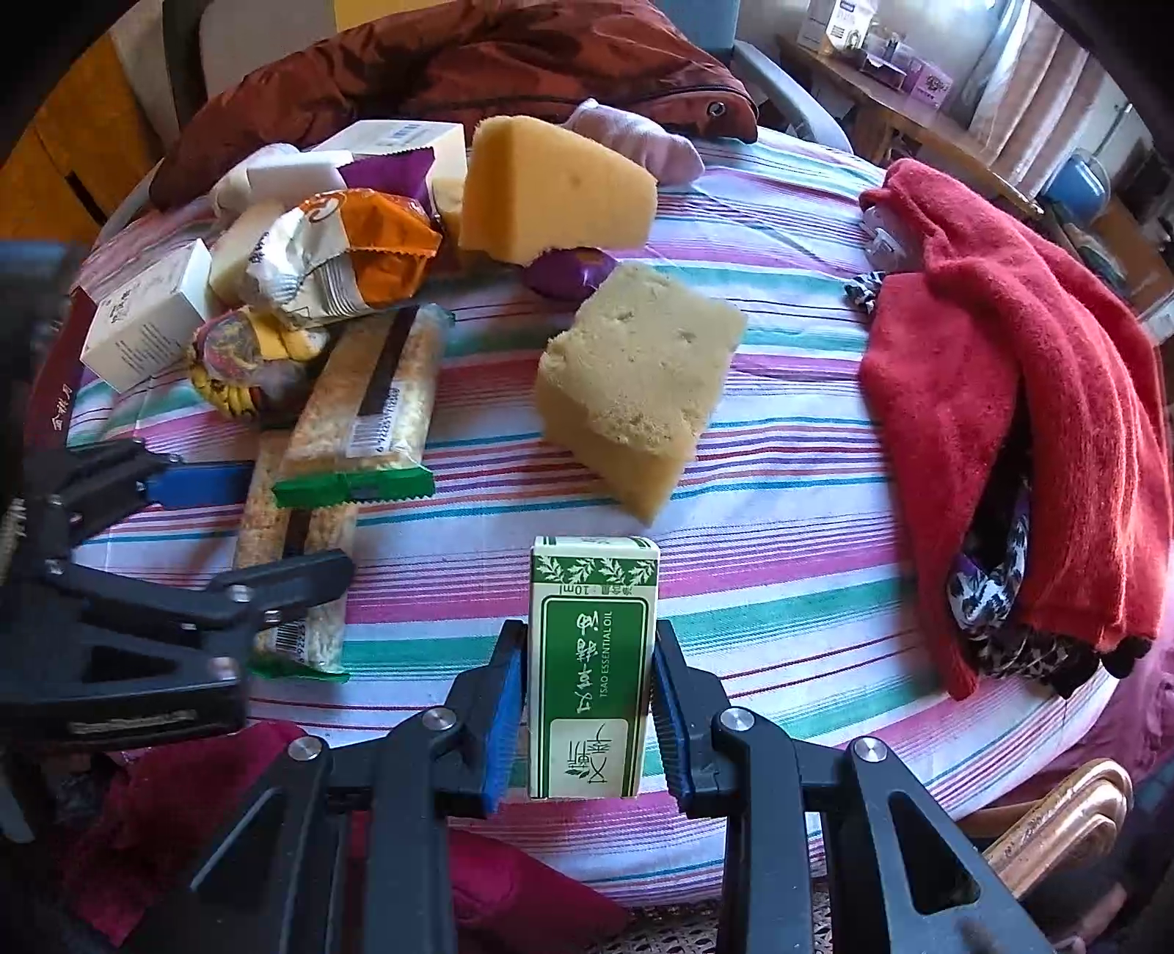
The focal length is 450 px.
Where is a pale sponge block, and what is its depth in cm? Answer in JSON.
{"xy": [629, 385], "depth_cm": 14.0}
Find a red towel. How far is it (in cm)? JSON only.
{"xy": [947, 395], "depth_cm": 15.5}
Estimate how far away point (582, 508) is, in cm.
16.8
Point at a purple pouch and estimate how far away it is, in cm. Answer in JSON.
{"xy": [564, 273], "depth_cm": 16.8}
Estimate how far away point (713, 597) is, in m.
0.160
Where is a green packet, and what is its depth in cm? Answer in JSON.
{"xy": [593, 588], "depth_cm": 9.9}
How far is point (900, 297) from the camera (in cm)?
19.6
